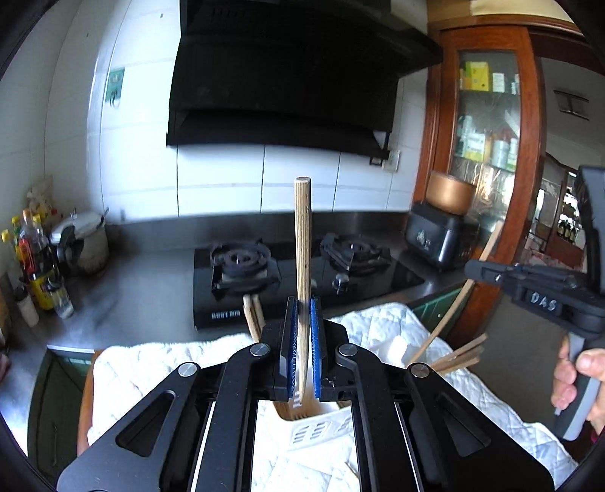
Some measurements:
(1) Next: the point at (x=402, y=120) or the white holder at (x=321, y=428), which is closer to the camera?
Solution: the white holder at (x=321, y=428)
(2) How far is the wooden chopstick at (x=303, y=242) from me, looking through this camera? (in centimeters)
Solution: 10.5 centimetres
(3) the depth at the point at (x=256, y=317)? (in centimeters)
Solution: 19.8 centimetres
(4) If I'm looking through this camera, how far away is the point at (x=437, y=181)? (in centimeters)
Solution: 81.7 centimetres
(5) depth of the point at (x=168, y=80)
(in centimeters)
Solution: 55.9 centimetres
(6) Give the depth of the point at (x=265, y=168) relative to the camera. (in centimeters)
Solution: 85.5 centimetres
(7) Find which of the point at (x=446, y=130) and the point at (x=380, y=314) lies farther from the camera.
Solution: the point at (x=446, y=130)
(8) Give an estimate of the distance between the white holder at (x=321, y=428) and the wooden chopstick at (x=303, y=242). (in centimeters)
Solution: 23.7 centimetres
